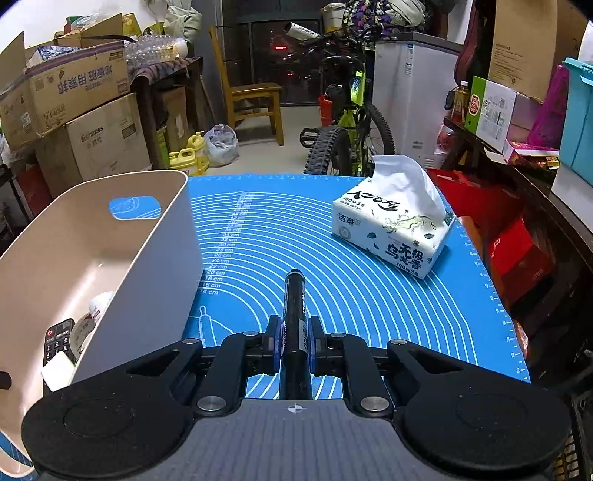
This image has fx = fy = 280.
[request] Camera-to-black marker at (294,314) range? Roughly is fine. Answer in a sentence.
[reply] The estimated depth of the black marker at (294,314) from the camera is 12 cm.
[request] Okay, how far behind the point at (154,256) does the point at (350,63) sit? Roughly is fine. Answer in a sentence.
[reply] Compared with the point at (154,256), the point at (350,63) is farther from the lens by 42 cm.
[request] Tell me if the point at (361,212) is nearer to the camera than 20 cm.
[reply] No
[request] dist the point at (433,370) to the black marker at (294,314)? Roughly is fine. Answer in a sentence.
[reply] Between the point at (433,370) and the black marker at (294,314), the distance is 7 cm.
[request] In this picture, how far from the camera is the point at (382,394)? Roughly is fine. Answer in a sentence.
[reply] The estimated depth of the point at (382,394) from the camera is 6 cm.
